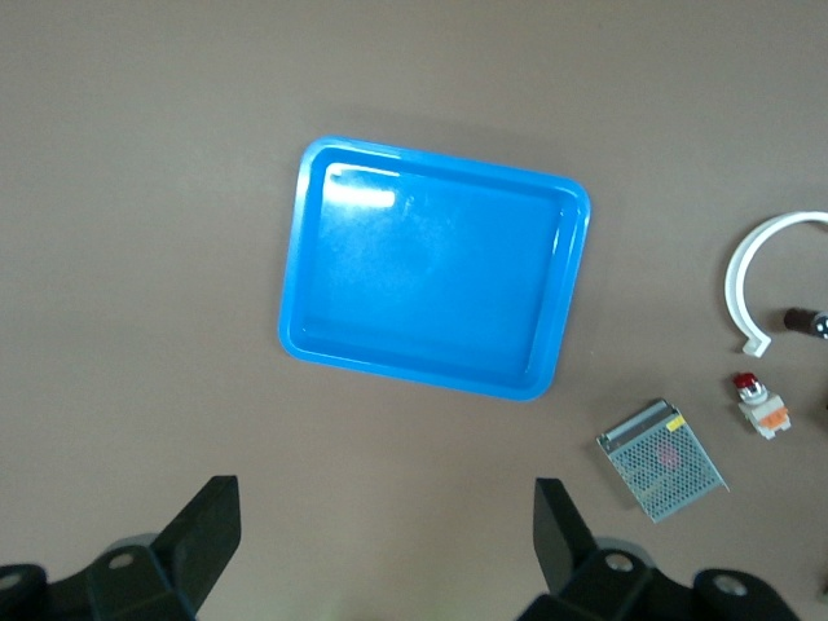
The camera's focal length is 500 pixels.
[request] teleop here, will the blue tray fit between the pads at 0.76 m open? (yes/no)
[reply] Yes.
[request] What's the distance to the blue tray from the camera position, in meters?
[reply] 0.609 m.
